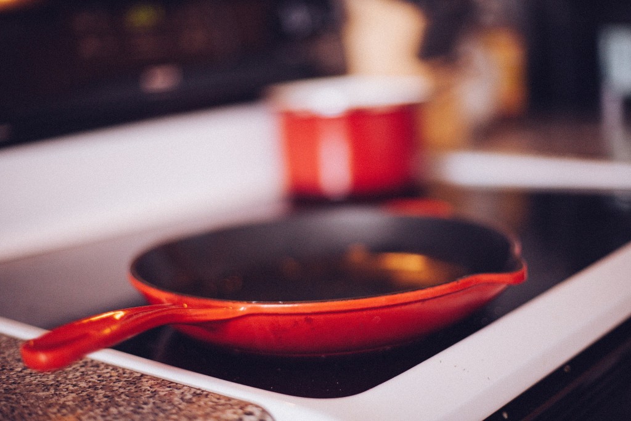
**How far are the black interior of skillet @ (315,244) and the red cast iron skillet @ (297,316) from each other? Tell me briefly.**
Estimated: 259 millimeters.

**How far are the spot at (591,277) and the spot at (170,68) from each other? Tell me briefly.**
Estimated: 503 millimeters.

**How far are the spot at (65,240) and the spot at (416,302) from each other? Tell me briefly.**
Estimated: 501 millimeters.

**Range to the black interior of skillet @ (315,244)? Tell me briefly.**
It's about 770 millimeters away.

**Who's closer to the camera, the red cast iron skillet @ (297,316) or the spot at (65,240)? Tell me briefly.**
The red cast iron skillet @ (297,316), by the look of it.

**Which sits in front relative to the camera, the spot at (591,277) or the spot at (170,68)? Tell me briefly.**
The closer one is the spot at (591,277).

